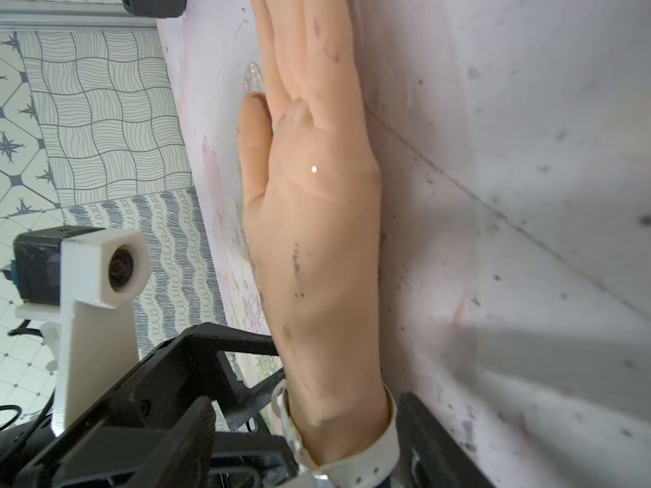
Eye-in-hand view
depth of the spot at pixel (18, 139) relative to the spot at pixel (58, 384), how much more
(in millimetres) roughly 390 millimetres
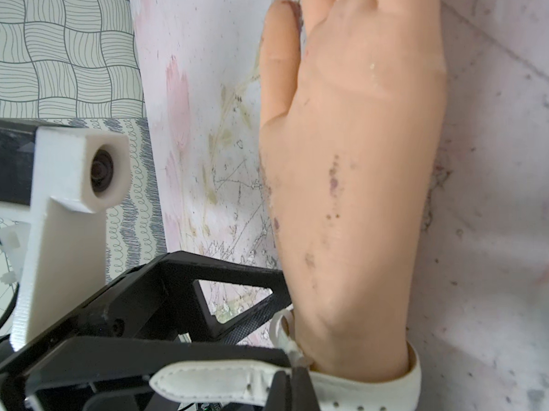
depth of the spot at pixel (249, 147) relative to the spot at pixel (314, 125), how much more
(in millimetres) roughly 132 millimetres
